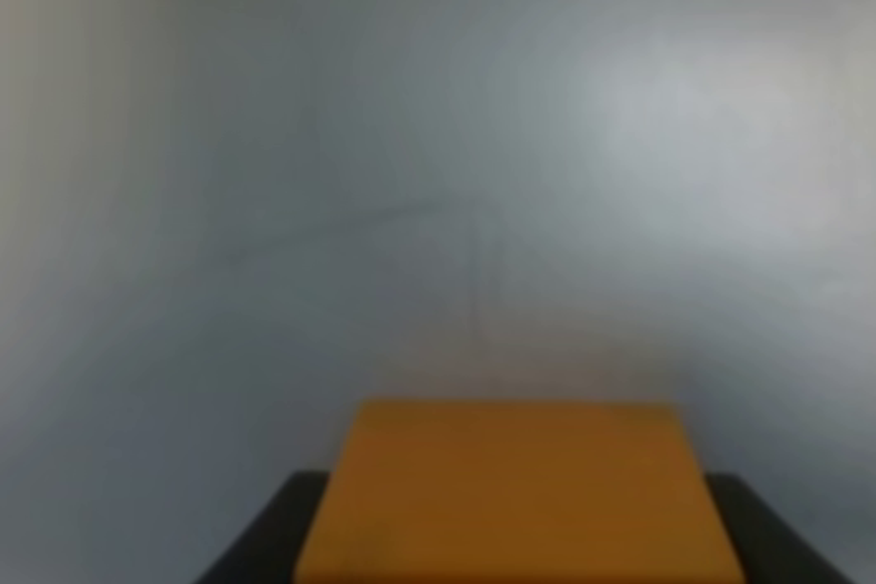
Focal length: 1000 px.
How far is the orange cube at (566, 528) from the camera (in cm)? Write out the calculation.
Real size ≈ 4.1 cm
Endpoints: (312, 528), (721, 528)
Size in pixels = 721 − 312 = 409 px
Distance from the camera = focal length × real size / size in pixels = 1000 × 4.1 / 409 = 10.0 cm
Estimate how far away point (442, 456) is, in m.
0.114
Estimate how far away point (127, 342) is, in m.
0.128
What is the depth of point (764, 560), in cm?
9.8
